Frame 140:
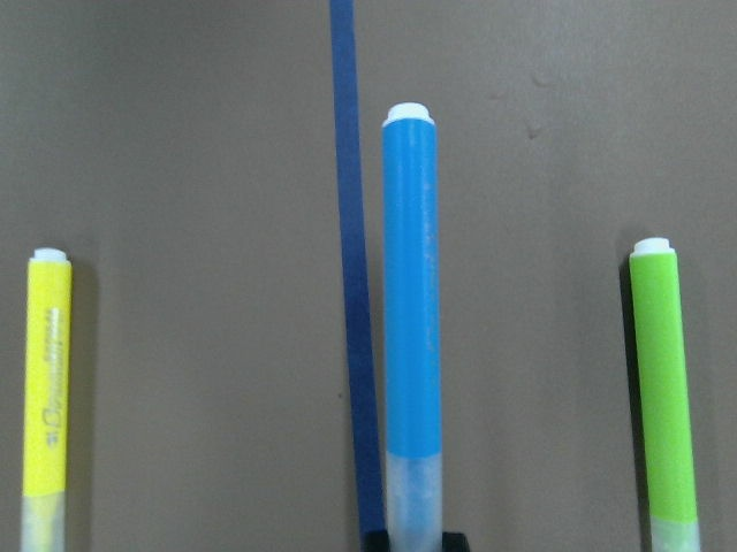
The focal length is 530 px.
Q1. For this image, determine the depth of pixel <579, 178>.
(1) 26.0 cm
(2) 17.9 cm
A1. (1)

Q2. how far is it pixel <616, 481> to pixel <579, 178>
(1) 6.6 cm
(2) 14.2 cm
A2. (2)

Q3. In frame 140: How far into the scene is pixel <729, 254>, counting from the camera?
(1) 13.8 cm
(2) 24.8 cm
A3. (2)

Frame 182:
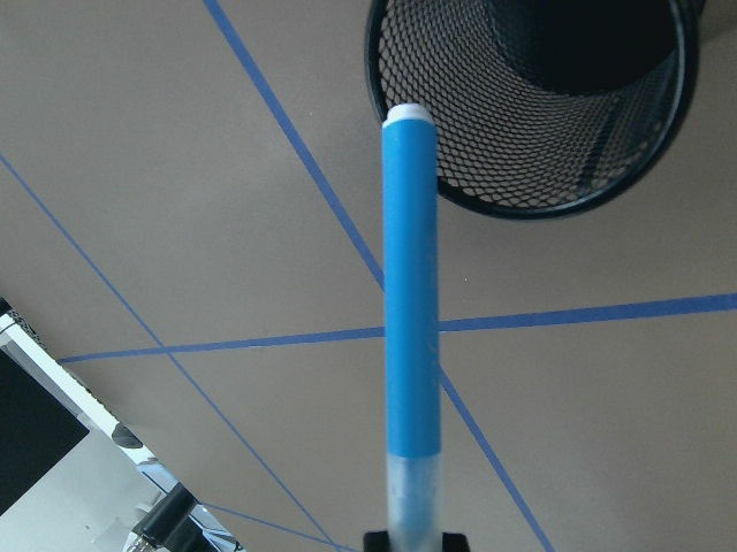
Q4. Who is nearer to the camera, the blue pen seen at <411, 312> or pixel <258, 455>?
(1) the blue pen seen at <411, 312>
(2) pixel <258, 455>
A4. (1)

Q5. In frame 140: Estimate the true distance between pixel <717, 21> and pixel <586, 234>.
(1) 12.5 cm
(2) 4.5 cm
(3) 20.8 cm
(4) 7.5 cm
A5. (1)

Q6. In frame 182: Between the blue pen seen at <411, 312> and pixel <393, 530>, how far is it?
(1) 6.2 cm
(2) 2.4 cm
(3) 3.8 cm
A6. (1)

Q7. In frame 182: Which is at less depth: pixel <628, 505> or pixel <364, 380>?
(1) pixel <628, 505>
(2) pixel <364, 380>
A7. (1)

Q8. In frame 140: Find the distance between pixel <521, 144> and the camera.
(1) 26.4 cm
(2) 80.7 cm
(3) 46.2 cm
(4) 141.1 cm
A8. (1)

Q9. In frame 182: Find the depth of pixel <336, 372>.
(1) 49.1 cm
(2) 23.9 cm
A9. (1)

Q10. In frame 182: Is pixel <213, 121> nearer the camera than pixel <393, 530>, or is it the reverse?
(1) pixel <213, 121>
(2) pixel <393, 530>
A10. (2)

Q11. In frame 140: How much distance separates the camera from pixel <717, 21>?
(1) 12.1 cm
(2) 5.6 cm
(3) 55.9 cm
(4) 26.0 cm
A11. (4)

